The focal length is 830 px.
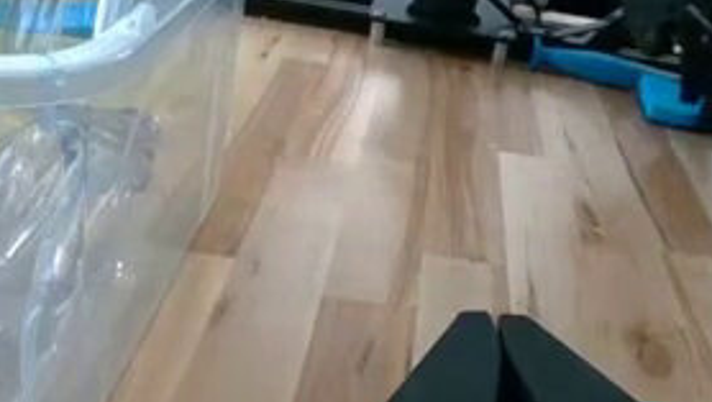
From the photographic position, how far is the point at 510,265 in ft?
1.452

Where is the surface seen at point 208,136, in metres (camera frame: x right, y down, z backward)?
(-0.070, -0.031, -0.407)

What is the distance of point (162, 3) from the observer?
0.250 metres

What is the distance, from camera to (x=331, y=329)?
0.375m

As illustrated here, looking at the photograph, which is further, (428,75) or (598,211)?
(428,75)

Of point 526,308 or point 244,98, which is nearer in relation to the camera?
point 526,308

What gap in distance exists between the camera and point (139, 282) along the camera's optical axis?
0.342 m

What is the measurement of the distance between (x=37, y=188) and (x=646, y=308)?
306 mm

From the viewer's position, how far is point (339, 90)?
25.24 inches

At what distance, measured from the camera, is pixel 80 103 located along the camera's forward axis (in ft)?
0.693

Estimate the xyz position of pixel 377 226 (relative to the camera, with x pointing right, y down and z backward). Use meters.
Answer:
(0.013, 0.014, -0.463)

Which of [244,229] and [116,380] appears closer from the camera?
[116,380]

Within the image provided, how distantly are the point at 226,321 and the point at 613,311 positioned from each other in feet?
0.631

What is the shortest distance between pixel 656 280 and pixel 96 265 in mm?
303

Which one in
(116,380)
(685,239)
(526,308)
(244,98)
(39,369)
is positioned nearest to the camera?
(39,369)

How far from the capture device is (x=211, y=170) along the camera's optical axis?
44.0 centimetres

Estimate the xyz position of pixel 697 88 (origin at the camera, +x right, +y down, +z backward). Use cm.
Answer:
(24.8, -8.2, -58.1)

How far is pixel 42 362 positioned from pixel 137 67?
0.333 feet

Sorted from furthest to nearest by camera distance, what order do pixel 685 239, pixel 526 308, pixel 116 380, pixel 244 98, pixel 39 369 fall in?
pixel 244 98 > pixel 685 239 > pixel 526 308 > pixel 116 380 > pixel 39 369

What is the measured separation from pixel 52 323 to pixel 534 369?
21.3 centimetres

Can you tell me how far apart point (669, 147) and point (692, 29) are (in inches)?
4.64

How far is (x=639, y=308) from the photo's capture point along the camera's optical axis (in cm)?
41.8

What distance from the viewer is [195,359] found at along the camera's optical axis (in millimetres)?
346
